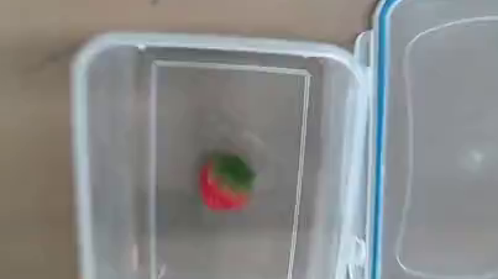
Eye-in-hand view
> How wide do my fingers need to spread to hold the tiny dark red strawberry?
That'd be about 3.3 cm.
